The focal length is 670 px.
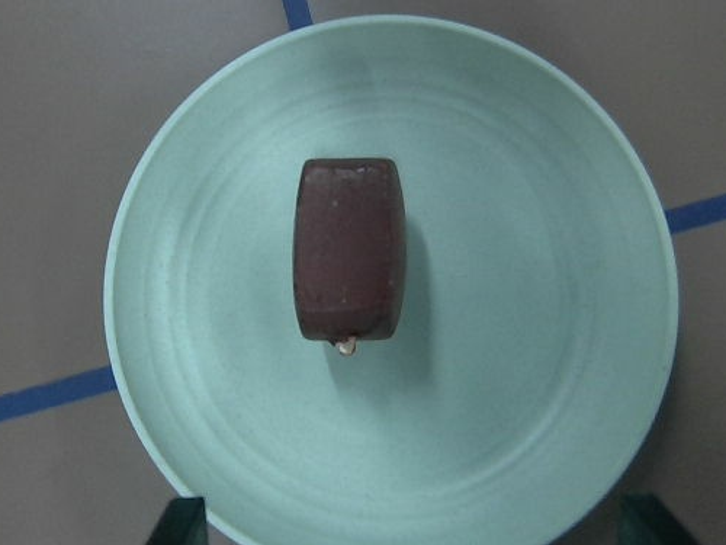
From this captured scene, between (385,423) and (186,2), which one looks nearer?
(385,423)

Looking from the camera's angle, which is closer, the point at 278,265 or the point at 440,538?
the point at 440,538

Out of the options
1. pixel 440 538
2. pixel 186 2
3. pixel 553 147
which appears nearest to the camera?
pixel 440 538

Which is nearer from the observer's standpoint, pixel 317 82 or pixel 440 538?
pixel 440 538

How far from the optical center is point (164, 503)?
248 mm

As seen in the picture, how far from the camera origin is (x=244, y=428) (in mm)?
244

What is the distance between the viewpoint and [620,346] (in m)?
0.239

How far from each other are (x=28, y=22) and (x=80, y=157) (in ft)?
0.212

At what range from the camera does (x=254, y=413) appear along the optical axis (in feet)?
0.808

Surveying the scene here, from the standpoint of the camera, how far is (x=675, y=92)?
26.7cm

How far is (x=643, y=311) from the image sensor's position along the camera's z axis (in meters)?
0.236

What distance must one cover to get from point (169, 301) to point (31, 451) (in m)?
0.077

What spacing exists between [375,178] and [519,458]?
0.369ft

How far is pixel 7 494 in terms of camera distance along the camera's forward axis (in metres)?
0.250

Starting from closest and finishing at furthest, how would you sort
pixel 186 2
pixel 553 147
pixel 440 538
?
pixel 440 538, pixel 553 147, pixel 186 2

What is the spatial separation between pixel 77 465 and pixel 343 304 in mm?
124

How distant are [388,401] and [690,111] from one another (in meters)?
0.165

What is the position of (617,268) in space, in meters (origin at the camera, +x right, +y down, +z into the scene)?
(0.092, -0.002, 0.244)

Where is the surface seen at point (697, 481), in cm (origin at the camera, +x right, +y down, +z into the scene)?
(12.2, 7.6, 24.6)

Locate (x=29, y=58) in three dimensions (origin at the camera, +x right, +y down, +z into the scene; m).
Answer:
(-0.138, -0.088, 0.275)

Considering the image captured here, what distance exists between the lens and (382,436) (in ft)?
0.808

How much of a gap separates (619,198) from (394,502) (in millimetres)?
136

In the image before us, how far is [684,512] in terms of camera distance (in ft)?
0.803
